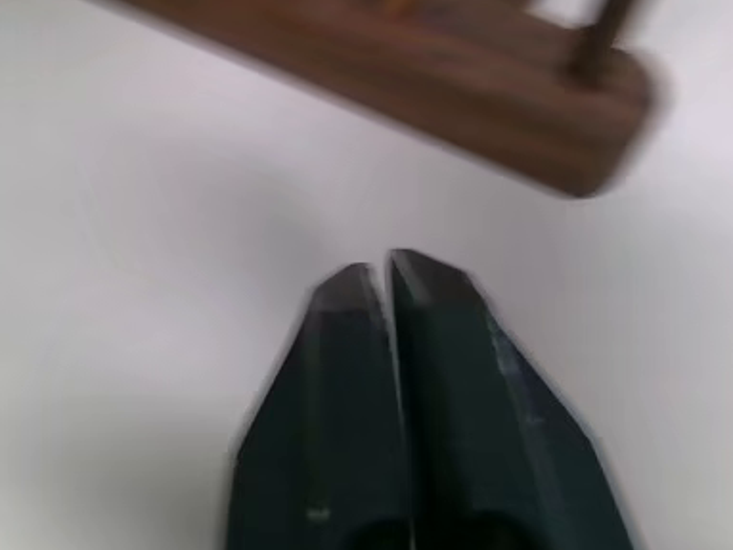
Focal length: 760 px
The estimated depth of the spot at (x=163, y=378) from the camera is 12.7 centimetres.
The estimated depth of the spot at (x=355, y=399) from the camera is 6.9 centimetres.
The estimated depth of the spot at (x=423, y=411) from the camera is 7.1 centimetres.
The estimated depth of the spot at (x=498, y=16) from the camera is 14.1 centimetres.
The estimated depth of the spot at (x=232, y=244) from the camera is 14.2 centimetres.
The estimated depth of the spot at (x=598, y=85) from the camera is 13.7 centimetres.
